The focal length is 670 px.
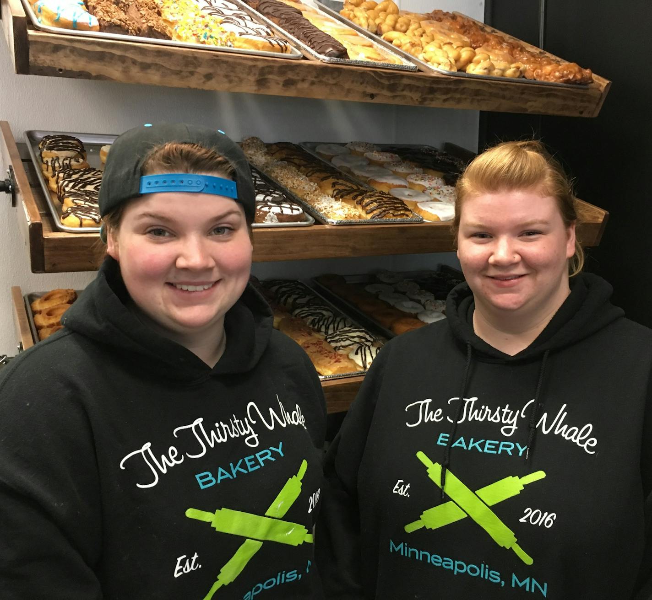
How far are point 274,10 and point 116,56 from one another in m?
0.97

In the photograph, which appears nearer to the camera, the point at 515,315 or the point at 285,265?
the point at 515,315

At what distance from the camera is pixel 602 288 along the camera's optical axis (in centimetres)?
161

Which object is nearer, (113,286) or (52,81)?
(113,286)

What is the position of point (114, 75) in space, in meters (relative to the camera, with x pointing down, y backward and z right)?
(-0.59, -1.75, -0.55)

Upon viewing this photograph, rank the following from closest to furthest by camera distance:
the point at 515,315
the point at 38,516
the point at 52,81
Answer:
the point at 38,516 < the point at 515,315 < the point at 52,81

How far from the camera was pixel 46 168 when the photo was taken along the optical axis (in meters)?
2.16

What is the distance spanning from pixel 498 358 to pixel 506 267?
0.23 meters

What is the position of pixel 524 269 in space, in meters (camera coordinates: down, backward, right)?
(-0.07, -1.51, 0.45)

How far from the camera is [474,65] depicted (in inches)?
93.5

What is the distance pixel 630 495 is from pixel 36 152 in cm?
209

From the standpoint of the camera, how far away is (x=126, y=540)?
3.84ft

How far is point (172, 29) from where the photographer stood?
2.03m

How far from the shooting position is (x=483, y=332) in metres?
1.64

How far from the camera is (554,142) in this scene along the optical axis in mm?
3117

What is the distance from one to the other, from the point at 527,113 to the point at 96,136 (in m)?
1.69

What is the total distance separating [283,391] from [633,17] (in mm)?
2208

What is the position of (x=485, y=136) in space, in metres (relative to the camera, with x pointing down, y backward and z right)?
(-0.82, -3.38, 0.80)

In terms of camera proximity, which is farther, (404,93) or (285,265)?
(285,265)

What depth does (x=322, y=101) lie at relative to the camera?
3.04 meters

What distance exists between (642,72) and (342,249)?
4.87 feet

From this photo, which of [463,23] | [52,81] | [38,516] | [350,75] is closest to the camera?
[38,516]

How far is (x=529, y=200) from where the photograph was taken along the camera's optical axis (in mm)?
1498
